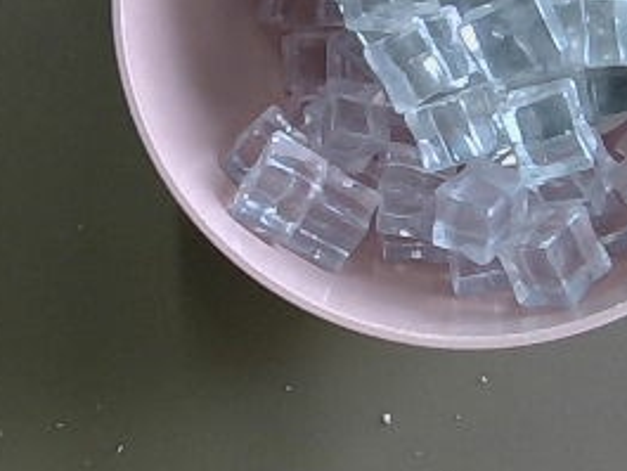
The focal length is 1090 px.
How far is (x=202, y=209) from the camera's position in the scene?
31.3cm

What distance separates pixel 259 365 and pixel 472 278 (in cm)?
10.0

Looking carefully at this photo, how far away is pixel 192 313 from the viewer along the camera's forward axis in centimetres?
40.5

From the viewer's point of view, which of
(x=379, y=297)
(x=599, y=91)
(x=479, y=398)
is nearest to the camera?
(x=599, y=91)

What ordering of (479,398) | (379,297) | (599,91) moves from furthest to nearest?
(479,398)
(379,297)
(599,91)

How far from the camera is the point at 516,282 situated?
1.065ft

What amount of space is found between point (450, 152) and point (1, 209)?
0.606 feet

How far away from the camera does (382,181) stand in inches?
13.66

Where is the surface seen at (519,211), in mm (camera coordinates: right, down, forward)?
(60, -7, 319)

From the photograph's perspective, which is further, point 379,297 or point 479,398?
point 479,398

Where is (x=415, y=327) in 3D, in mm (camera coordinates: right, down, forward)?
(28, 26, 309)

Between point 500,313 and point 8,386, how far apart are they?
0.191 metres

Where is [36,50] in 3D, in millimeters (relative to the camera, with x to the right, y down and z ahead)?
(-106, -70, 412)

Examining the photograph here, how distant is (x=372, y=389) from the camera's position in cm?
40.0

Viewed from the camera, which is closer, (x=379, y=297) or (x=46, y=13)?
(x=379, y=297)

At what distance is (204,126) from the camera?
13.73 inches

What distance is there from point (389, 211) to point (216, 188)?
55 mm

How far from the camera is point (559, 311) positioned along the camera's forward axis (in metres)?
0.316

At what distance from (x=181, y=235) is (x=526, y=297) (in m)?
0.140

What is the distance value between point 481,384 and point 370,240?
7.9 centimetres

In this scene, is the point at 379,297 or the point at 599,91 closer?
the point at 599,91

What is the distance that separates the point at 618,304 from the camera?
299 millimetres

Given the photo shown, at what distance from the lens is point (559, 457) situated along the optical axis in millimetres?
395
